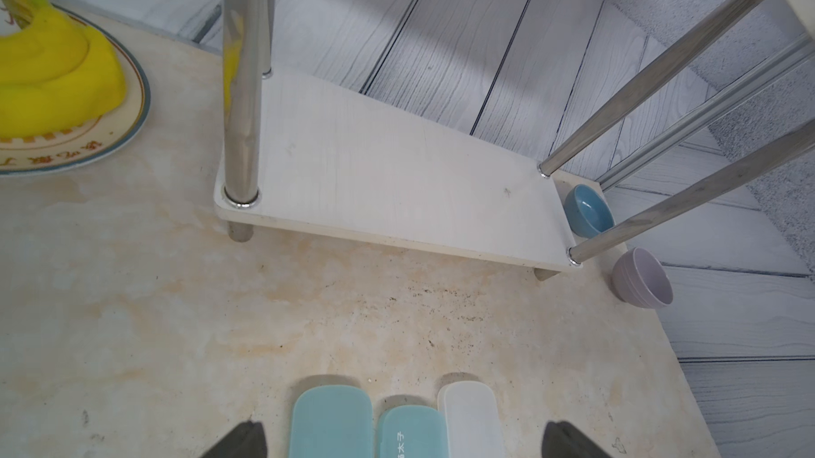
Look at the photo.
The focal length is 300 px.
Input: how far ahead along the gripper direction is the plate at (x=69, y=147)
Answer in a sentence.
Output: Depth-wise, along the approach, the plate at (x=69, y=147) lies in front of the fingers by 21.9 cm.
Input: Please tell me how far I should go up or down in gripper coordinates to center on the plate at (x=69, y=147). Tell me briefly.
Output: The gripper should go 5.1 cm up.
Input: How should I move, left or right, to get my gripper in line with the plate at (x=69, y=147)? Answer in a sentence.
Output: With respect to the fingers, the plate at (x=69, y=147) is located on the left.
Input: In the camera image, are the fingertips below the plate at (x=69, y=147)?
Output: Yes.
